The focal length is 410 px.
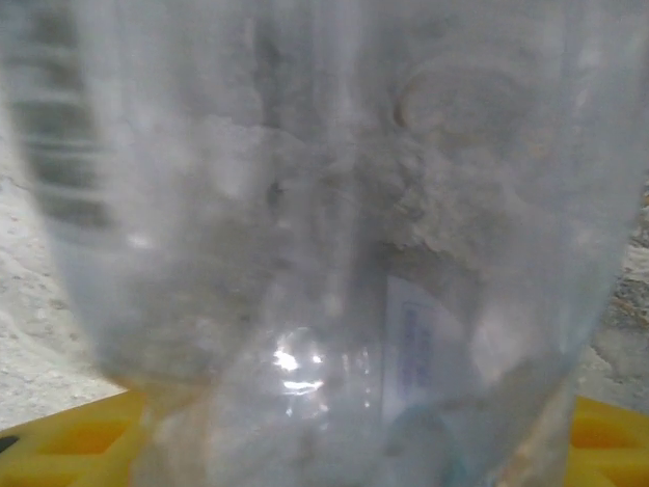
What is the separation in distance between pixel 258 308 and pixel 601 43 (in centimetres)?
7.8

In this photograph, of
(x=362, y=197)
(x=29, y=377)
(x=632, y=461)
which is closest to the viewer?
(x=632, y=461)

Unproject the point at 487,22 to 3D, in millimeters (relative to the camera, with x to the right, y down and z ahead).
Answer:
(26, -35, 64)

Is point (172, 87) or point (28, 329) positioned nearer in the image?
point (172, 87)

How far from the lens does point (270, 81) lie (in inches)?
2.75

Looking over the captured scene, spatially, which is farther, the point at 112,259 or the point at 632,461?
the point at 112,259

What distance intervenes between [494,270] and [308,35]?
55 millimetres

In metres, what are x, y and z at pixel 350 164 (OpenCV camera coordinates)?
(0.005, -0.014, 0.074)

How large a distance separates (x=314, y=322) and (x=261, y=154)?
0.124 feet

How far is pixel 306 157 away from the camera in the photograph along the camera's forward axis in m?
0.074

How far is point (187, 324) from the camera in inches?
3.57

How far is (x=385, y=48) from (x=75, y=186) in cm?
6.4

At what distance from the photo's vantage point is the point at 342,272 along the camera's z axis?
0.083 m

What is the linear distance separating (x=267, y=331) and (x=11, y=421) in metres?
0.076

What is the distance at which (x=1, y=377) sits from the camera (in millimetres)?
101

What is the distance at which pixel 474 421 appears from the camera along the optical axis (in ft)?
0.284

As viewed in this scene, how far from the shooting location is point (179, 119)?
73 millimetres

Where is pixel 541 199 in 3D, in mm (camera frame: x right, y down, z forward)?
(40, -8, 73)

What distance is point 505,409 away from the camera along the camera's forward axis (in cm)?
7.6

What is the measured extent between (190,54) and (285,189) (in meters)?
0.028

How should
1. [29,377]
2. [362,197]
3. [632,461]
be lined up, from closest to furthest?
1. [632,461]
2. [362,197]
3. [29,377]

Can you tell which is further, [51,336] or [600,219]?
[51,336]

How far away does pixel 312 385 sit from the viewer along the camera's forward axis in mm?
94
